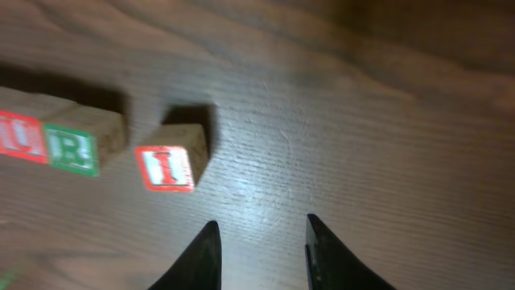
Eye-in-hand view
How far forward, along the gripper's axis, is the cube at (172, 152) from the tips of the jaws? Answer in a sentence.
The approach-axis offset between the TCP and the cube at (172, 152) is 51 millimetres.

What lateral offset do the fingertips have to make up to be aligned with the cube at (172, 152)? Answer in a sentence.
The arm's lateral step to align the jaws with the cube at (172, 152) is 44 millimetres left.

